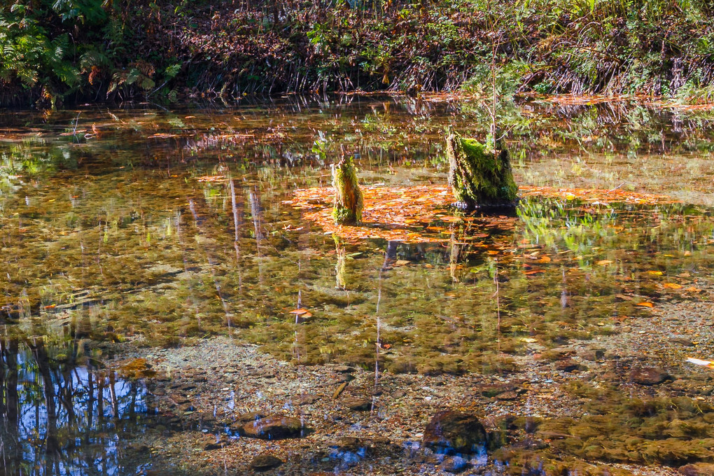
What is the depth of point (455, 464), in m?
2.40
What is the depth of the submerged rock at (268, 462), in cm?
244.9
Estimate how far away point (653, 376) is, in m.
2.96
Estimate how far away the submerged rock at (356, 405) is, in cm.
286.3
